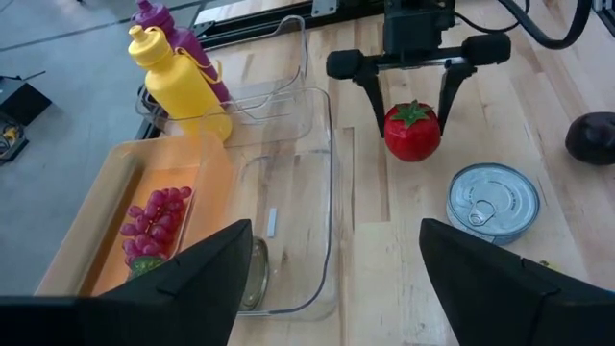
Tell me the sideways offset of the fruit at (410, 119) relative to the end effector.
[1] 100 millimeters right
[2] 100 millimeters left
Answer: [1]
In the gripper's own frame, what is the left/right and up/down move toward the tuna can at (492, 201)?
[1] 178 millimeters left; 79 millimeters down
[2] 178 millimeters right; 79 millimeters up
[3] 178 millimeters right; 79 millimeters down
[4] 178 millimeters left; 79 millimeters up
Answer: [3]
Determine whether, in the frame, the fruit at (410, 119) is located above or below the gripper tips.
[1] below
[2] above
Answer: [2]
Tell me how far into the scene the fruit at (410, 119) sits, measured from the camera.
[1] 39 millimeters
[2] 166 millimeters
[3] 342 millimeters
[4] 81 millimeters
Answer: [3]
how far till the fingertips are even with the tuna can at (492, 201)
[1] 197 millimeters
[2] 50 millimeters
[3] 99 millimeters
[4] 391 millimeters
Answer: [1]
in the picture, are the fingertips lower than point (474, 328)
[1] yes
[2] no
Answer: [2]
